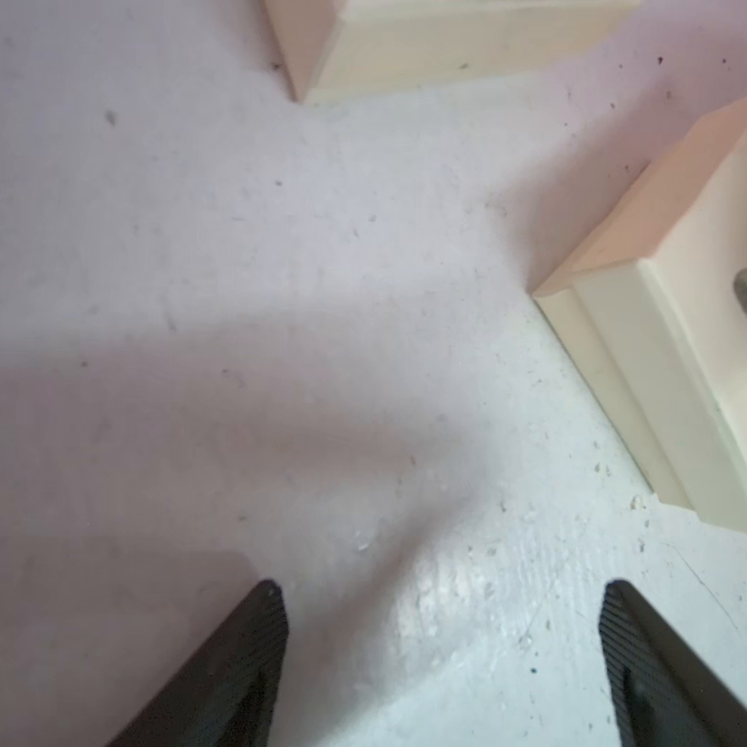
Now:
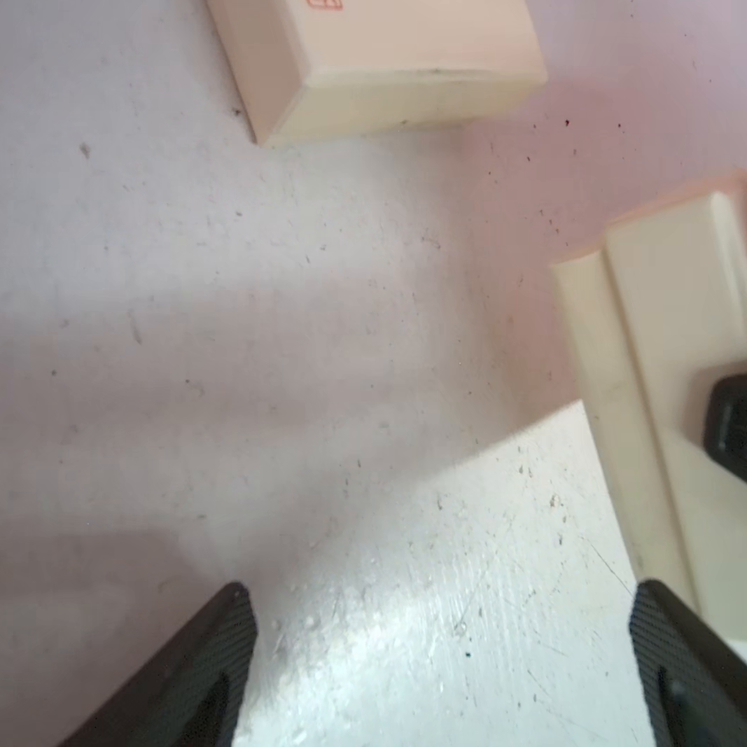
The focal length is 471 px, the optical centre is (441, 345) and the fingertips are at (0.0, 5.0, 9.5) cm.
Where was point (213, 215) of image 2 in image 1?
[250, 185]
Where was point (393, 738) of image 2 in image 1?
out of view
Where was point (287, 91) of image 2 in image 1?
[322, 31]
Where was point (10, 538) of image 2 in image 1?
[46, 539]
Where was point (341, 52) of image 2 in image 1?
out of view
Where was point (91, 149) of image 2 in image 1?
[117, 117]
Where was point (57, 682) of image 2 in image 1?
[96, 689]
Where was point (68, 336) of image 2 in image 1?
[99, 324]
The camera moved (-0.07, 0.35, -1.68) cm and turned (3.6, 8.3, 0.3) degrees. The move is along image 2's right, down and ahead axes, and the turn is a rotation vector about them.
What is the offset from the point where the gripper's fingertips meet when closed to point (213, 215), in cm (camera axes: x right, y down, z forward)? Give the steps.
In image 1: (250, 185)
Lens distortion: small
Without the rotation = (250, 185) rotated by (-3.6, -8.3, -0.3) degrees = (169, 208)
Disparity in x = 169 - 213 = -44 px
Pixels from centre = 169 - 441 = -272 px
Depth = (focal length * move right - pixels from centre * move ahead) / disparity = (471 * (-0.07) - (-272) * (-1.68)) / (-44) = (-32.97 - 456.96) / (-44) = -489.93 / (-44) = 11.1 cm
Right of the camera ≈ -5.4 cm
Down from the camera ≈ -2.9 cm
Offset = (right, down, depth) - fingertips = (-5.4, -2.9, 11.1) - (0.0, 5.0, 9.5) = (-5.4, -7.9, 1.6) cm
Would the fingertips close on that exact spot? no
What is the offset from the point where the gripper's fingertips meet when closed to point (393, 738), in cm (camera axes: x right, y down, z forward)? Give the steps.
In image 1: out of view, so can't triangulate
Estimated depth ≈ 12.5 cm
Right of the camera ≈ -1.3 cm
Down from the camera ≈ 9.8 cm
Offset = (right, down, depth) - fingertips = (-1.3, 9.8, 12.5) - (0.0, 5.0, 9.5) = (-1.3, 4.8, 3.0) cm
Would the fingertips close on that exact spot? no
